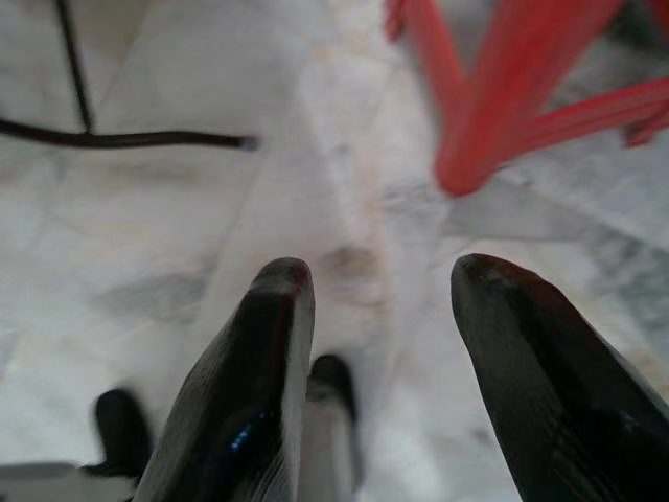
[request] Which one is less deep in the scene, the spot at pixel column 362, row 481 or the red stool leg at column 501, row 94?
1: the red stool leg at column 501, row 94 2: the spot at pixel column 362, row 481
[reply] 1
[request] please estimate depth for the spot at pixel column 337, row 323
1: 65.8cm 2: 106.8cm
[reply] 1
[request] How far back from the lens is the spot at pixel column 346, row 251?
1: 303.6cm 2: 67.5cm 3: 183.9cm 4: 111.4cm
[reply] 2
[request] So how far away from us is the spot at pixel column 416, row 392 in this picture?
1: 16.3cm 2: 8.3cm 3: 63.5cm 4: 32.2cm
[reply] 3
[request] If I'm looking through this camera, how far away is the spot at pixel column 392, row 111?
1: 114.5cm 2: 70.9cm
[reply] 2
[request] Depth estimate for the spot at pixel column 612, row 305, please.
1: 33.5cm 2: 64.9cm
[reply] 2
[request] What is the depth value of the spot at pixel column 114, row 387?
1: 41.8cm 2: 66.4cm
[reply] 2
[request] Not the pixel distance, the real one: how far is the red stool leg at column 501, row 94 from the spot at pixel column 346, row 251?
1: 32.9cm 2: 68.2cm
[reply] 1
